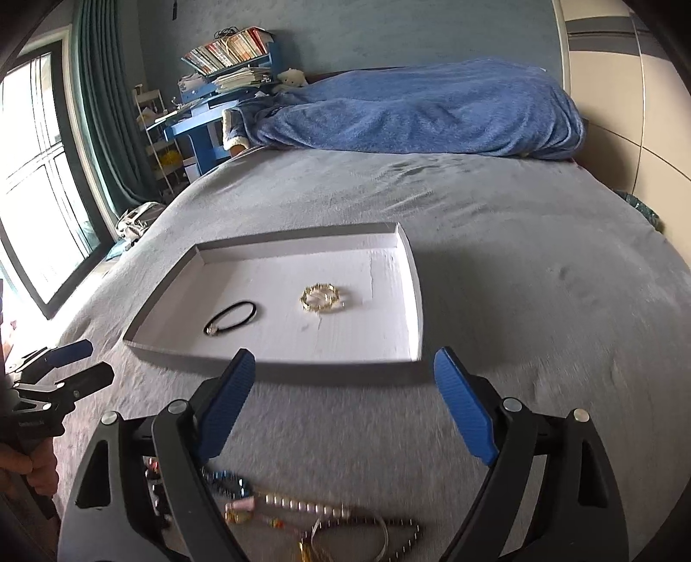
Query: Is pixel column 150, row 253 out past 30 centimetres from the camera?
Result: yes
Query: Is pixel column 404, row 139 out past 40 centimetres from the camera?
Result: yes
Query: Is pixel column 503, row 95 out past 32 centimetres from the camera?
Result: yes
Query: Is pixel column 263, row 308 out past 20 centimetres from the camera?
Result: yes
Query: Is pixel column 394, row 328 out past 40 centimetres from the camera?
Result: no
